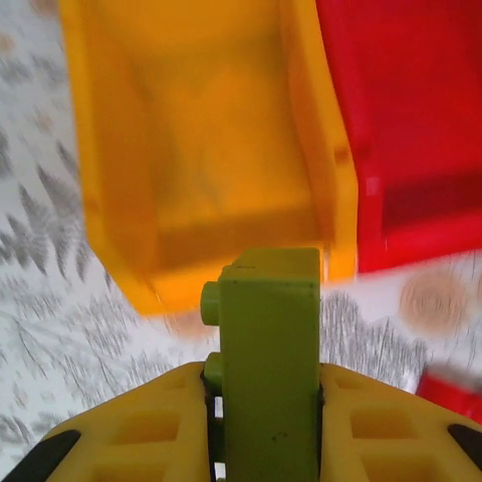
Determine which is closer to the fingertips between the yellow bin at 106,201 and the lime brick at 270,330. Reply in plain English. The lime brick — that one's closer.
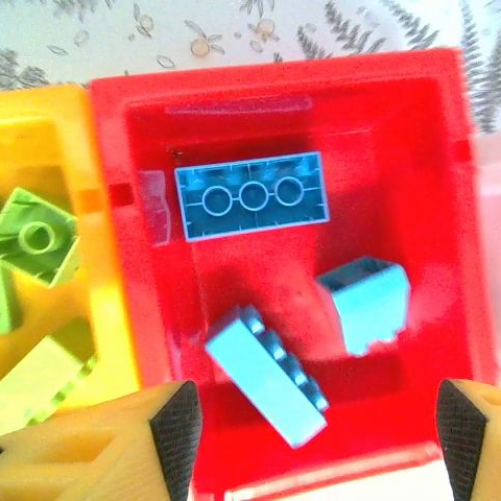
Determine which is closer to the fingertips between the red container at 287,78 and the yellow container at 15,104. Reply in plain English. The red container — that one's closer.
